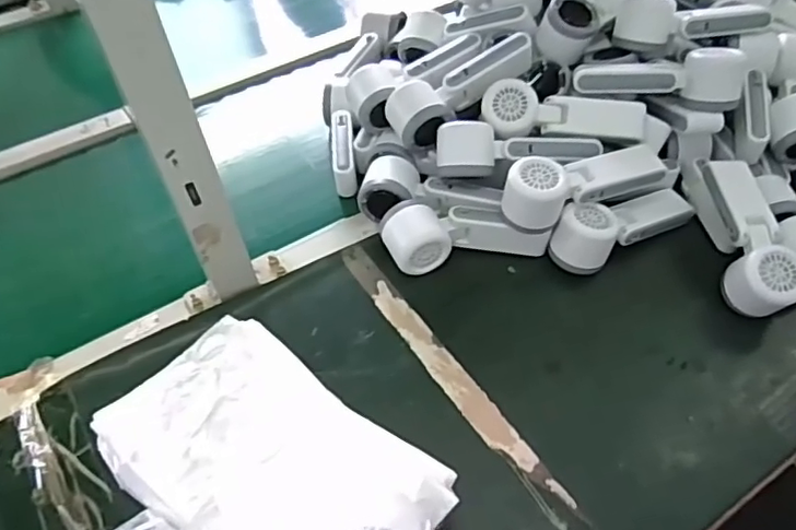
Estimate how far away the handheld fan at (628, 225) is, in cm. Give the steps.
Opposite edges: (548, 256), (671, 188)
True size ≈ 14.2 cm
Size in the image = √((671 - 548)² + (256 - 188)²) = 141 px
Focal length ≈ 630 px
Distance from the camera = focal length × true size / size in the image = 630 × 14.2 / 141 = 63.4 cm
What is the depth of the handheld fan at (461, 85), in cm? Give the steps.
Opposite edges: (397, 137), (528, 34)
True size ≈ 17.6 cm
Size in the image = √((528 - 397)² + (137 - 34)²) = 167 px
Distance from the camera = focal length × true size / size in the image = 630 × 17.6 / 167 = 66.4 cm
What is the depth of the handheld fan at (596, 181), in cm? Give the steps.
Opposite edges: (503, 197), (664, 181)
True size ≈ 15.8 cm
Size in the image = √((664 - 503)² + (197 - 181)²) = 162 px
Distance from the camera = focal length × true size / size in the image = 630 × 15.8 / 162 = 61.4 cm
